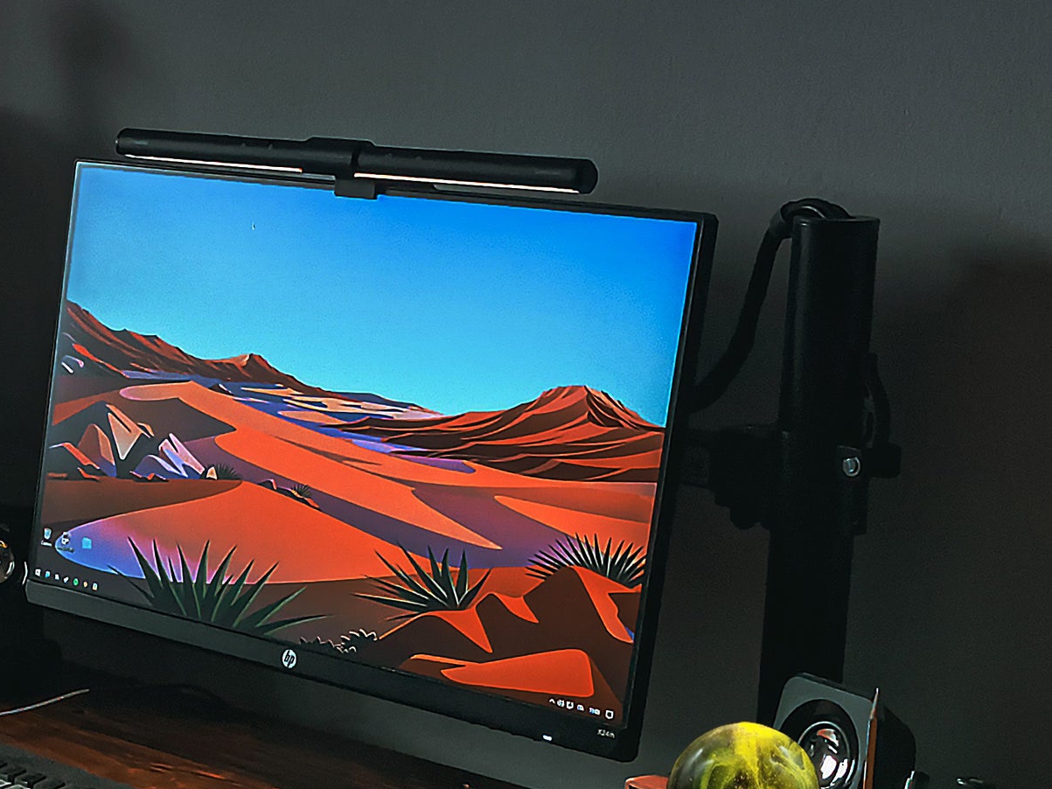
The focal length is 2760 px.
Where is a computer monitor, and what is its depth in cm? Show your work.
Position in the image: (374, 435)
Opposite edges: (54, 356), (668, 508)
Apparent size = sqrt((668 - 54)**2 + (508 - 356)**2) = 633 px
Physical size ~ 46.4 cm
Distance = focal length * physical size / apparent size = 2760 * 46.4 / 633 = 202.3 cm
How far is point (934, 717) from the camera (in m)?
1.934
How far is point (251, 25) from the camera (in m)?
2.292
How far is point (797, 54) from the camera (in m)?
1.941
